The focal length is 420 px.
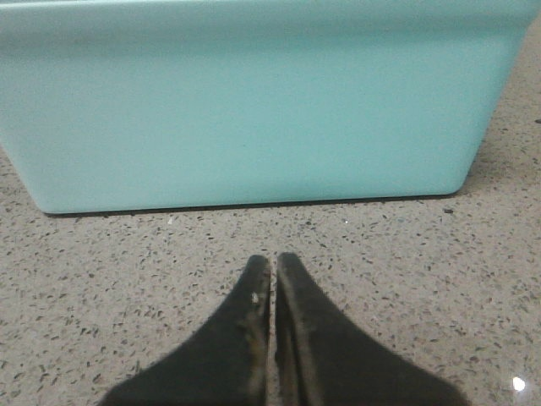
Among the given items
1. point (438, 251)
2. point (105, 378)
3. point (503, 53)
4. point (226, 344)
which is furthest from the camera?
point (438, 251)

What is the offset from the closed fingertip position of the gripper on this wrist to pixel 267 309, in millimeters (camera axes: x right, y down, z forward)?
(0, -8, -33)

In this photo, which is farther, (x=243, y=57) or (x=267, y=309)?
(x=243, y=57)

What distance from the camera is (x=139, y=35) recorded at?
6.12 inches

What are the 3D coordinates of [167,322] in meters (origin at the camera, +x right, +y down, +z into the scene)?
(-0.040, 0.053, 0.163)

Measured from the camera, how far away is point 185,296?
173 mm

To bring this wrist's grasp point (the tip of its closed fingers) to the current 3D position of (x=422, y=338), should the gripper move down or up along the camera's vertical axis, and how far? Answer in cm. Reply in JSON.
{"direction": "down", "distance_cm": 2.3}

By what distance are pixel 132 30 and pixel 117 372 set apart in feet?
0.40

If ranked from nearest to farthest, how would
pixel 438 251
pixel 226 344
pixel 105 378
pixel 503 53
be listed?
1. pixel 226 344
2. pixel 105 378
3. pixel 503 53
4. pixel 438 251

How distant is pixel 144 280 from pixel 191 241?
2.9 cm

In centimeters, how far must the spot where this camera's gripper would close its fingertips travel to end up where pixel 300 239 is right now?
8.3

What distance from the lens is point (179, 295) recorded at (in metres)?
0.17

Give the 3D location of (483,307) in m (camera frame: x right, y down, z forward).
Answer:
(0.084, 0.048, 0.166)

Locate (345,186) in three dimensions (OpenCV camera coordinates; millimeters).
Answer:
(37, 0, 209)

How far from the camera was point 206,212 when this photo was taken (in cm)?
21.5

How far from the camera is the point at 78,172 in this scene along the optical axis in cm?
19.4

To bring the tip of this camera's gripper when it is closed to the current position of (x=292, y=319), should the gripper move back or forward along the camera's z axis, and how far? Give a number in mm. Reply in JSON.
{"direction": "back", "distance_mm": 34}

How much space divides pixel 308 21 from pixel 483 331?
133 millimetres

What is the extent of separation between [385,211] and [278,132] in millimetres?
72

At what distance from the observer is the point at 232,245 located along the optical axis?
0.20m

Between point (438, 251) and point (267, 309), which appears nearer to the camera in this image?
point (267, 309)

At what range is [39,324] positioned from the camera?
0.16 meters

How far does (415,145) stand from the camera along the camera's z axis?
0.19 meters

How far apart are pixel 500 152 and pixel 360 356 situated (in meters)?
0.23

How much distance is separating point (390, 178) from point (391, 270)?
4.8cm

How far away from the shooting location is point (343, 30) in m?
0.16

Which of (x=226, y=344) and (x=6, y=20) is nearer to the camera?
(x=226, y=344)
